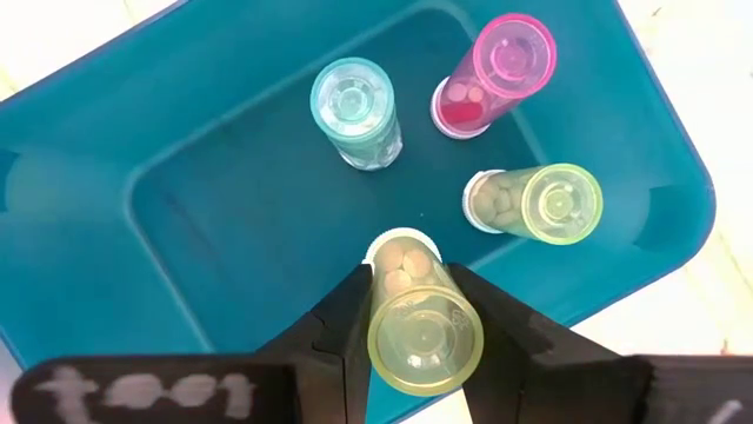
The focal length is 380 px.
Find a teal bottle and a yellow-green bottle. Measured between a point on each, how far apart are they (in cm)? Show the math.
Teal bottle: pixel (354, 108), depth ≈ 10.0 cm
Yellow-green bottle: pixel (422, 326), depth ≈ 7.5 cm
Gap in the image plane ≈ 5.2 cm
Depth gap = 10.0 − 7.5 = 2.5 cm
Straight-line distance = √(gap in the image plane² + depth gap²) = √(5.2² + 2.5²) = 5.8 cm
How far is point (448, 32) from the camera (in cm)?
15.9
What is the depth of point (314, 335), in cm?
6.5
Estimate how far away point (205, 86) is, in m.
0.138
